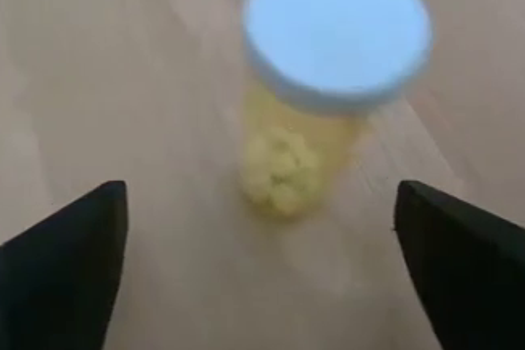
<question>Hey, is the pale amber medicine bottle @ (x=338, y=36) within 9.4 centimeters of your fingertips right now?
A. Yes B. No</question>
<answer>A</answer>
